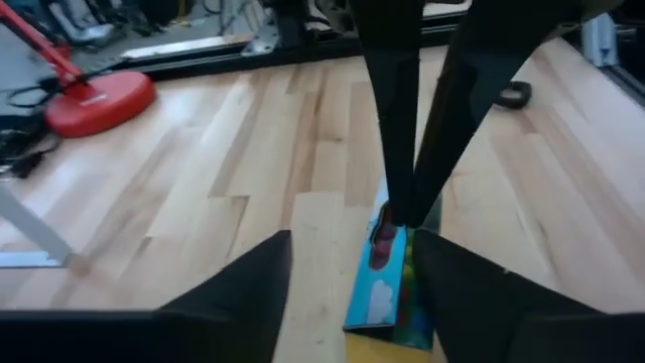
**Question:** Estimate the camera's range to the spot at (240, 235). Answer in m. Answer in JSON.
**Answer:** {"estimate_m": 0.266}

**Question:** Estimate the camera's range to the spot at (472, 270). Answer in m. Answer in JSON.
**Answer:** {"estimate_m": 0.076}

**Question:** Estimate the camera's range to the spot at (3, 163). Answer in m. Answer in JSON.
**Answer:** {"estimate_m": 0.399}

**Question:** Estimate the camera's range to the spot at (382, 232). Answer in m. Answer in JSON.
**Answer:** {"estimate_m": 0.117}

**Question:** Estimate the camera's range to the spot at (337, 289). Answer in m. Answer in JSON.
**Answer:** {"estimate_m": 0.217}

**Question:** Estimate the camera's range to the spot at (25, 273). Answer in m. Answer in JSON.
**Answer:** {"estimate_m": 0.275}

